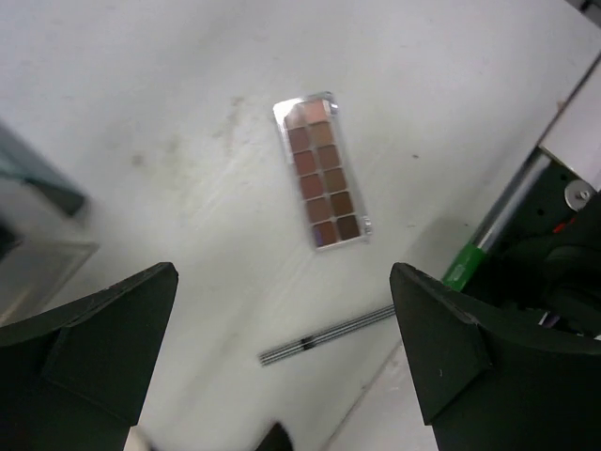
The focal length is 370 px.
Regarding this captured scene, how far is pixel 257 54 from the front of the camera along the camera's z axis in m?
0.32

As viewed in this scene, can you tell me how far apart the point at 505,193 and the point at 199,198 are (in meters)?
0.27

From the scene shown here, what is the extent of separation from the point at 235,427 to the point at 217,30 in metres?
0.34

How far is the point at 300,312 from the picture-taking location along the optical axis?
0.31 m

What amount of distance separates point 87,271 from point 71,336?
247 millimetres

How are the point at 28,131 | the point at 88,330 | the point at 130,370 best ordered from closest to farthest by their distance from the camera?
1. the point at 88,330
2. the point at 130,370
3. the point at 28,131

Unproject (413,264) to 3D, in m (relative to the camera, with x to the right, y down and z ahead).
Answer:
(0.097, 0.029, 0.320)

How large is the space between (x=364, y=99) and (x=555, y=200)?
0.645 ft

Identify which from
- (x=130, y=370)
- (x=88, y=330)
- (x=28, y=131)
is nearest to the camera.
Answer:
(x=88, y=330)

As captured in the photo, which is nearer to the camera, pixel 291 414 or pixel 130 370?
pixel 130 370

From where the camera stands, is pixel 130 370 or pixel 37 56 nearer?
pixel 130 370

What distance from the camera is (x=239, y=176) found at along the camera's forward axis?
0.31 meters

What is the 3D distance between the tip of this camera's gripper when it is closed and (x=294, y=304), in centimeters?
16.4

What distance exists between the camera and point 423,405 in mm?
115

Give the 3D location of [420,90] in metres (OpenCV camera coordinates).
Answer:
(0.107, -0.127, 0.332)

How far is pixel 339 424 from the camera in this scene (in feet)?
1.00

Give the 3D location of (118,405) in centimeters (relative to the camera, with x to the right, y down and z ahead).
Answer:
(-5.1, 4.8, 10.0)

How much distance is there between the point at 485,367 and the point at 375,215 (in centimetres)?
24.8

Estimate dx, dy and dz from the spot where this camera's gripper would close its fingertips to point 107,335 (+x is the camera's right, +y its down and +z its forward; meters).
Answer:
(-0.045, 0.011, -0.055)

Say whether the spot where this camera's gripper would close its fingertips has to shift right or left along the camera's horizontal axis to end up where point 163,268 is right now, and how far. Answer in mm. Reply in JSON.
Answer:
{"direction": "left", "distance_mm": 45}

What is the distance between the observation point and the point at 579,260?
0.20 m

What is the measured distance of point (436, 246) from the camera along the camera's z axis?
323 mm

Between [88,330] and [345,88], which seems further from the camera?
[345,88]

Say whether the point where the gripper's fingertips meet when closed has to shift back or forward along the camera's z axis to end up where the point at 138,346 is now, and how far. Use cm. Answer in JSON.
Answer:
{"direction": "back", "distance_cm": 3.7}

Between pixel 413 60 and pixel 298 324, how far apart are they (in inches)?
10.15

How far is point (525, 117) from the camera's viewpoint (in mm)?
340

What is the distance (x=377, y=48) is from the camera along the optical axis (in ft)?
1.09
